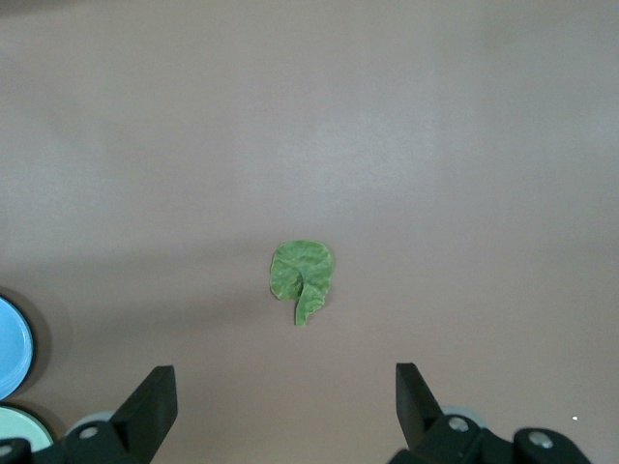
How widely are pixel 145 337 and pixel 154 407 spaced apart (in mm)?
572

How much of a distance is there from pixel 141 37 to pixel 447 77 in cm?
49.7

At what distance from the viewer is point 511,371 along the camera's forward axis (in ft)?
2.195

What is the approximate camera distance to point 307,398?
0.661 metres

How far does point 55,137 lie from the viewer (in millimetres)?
600

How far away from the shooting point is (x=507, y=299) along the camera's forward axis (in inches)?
25.80

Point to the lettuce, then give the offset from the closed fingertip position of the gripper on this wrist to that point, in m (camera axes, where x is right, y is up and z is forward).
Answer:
(301, 275), offset (-0.007, -0.012, 0.472)

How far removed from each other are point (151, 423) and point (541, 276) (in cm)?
69.9

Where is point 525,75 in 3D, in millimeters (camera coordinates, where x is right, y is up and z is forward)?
(355, 262, 615)

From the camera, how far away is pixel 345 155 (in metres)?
0.620

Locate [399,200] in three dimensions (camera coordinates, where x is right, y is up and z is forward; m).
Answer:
(0.148, 0.056, 0.631)

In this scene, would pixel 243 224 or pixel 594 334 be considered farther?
pixel 594 334

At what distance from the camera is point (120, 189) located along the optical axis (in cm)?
61.3

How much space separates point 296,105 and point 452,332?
47.2 cm

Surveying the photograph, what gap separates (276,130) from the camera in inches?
24.09

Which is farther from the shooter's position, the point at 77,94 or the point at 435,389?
the point at 435,389

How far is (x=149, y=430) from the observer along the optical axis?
124mm
